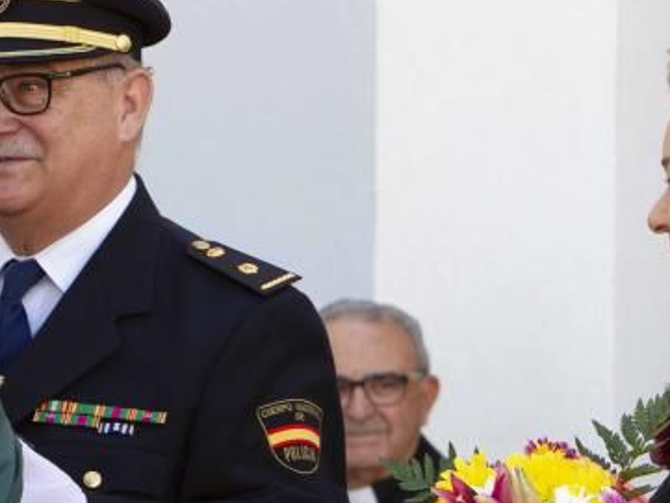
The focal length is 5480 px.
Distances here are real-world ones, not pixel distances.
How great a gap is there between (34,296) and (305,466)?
474mm

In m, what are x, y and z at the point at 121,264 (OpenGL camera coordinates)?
(-0.25, -0.02, -6.48)

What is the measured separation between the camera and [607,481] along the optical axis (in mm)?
6064

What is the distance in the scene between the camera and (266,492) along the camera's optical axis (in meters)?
6.20

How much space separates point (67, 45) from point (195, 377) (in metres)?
0.49

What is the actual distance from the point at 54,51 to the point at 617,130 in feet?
7.70

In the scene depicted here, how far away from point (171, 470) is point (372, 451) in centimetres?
379

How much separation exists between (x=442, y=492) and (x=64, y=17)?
31.9 inches

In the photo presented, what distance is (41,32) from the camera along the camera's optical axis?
21.5ft

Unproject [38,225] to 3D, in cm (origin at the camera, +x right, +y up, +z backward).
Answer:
(-36, 3, -656)

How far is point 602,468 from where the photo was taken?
20.4ft

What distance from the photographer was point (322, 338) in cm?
648

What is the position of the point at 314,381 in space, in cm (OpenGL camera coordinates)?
(-2, -15, -639)

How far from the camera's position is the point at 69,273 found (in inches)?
256

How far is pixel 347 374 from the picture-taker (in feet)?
32.4

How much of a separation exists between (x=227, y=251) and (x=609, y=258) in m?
2.08

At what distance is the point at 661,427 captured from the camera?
20.6ft

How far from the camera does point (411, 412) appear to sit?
9869 mm
